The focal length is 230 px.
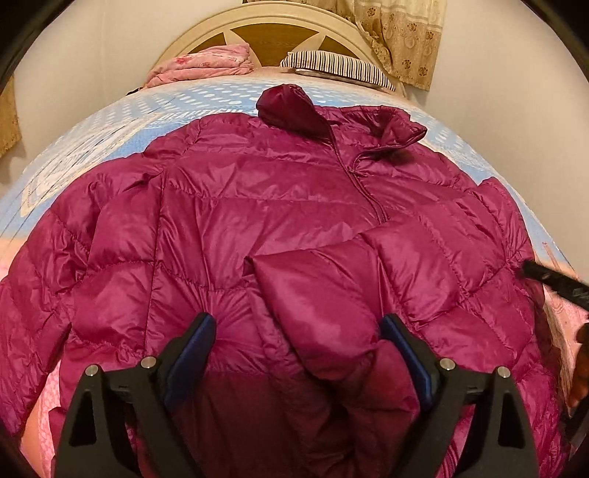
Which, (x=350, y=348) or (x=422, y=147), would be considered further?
(x=422, y=147)

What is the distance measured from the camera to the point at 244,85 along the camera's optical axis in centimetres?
58.3

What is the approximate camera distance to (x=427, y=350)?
7.0 centimetres

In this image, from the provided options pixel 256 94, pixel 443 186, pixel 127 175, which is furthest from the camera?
pixel 256 94

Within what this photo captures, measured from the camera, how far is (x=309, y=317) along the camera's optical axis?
88 mm

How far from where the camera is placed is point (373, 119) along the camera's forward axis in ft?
0.938

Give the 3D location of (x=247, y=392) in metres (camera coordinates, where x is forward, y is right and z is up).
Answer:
(0.084, -0.022, -0.061)

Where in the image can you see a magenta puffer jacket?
[257,205]

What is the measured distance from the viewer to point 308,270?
0.335ft

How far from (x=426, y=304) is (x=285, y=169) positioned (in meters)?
0.140

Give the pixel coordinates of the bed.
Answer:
[110, 121]

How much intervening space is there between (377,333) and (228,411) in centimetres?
7.4

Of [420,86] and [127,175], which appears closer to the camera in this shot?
[127,175]

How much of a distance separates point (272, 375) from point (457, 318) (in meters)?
0.106

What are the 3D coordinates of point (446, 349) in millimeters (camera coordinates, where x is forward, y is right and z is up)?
(92, 78, -50)

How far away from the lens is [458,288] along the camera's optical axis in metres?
0.114

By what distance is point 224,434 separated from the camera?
0.069 meters

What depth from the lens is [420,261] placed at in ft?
0.378

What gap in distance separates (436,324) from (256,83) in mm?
842
